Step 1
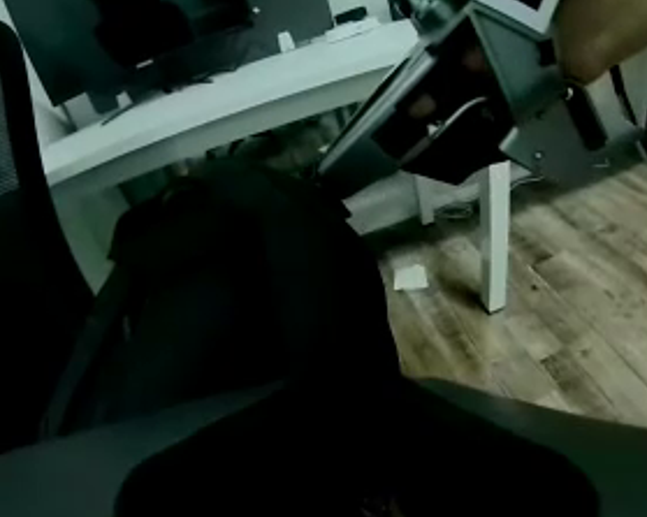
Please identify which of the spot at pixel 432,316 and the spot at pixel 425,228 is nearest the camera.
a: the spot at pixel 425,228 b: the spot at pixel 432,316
b

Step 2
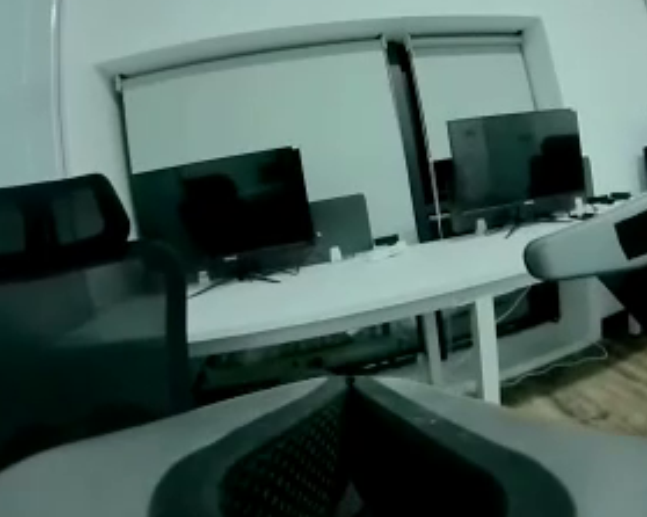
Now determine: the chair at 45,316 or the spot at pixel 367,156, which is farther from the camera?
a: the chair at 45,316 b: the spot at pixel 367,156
b

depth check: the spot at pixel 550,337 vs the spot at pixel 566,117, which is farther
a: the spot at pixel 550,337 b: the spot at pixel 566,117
a

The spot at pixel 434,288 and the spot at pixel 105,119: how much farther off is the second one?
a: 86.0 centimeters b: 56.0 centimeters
b

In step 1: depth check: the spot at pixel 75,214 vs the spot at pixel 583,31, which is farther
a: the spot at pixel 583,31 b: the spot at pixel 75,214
b

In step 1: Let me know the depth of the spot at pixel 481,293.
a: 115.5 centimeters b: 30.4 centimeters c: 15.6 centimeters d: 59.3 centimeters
a

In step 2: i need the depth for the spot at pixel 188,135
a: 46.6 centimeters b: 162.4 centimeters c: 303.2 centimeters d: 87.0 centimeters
b

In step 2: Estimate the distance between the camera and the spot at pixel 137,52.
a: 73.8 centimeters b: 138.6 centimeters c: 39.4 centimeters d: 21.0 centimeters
b

